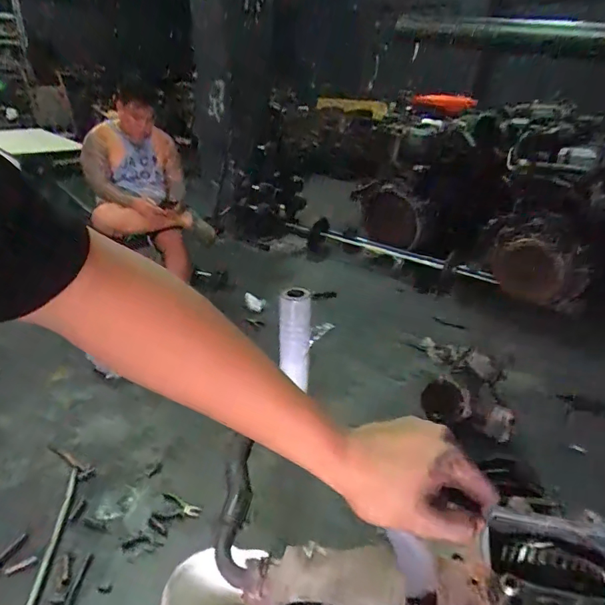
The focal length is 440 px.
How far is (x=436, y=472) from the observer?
324 mm

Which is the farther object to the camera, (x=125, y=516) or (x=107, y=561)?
(x=125, y=516)

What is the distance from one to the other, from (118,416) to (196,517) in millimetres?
668

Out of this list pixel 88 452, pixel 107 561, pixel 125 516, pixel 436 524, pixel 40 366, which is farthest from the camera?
pixel 40 366

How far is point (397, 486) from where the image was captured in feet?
1.06

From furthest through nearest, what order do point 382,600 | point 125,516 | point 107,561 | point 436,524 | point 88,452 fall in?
point 88,452 > point 125,516 > point 107,561 > point 382,600 > point 436,524

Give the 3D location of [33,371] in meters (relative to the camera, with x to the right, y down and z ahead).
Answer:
(-1.267, 0.325, 2.088)

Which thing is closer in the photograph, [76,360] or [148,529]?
[148,529]

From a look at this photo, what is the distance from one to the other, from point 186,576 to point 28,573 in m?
0.56

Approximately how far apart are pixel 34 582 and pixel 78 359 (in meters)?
1.06

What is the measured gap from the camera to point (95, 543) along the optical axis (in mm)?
1440

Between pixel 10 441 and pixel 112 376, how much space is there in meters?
0.48

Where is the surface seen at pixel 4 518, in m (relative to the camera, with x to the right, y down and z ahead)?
(-1.054, 0.764, 1.570)

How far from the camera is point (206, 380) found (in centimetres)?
34.1

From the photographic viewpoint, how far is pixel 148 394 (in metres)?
2.06

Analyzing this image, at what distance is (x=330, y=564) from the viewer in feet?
2.12

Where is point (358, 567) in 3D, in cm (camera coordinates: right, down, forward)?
(8.1, 37.9, 63.5)

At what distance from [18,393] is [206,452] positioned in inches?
37.09

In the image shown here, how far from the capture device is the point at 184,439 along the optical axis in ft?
6.01

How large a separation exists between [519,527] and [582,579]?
6.5 cm

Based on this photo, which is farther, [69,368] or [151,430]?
[69,368]

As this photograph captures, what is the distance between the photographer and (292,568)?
2.185ft

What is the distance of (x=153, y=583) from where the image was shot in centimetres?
131.1
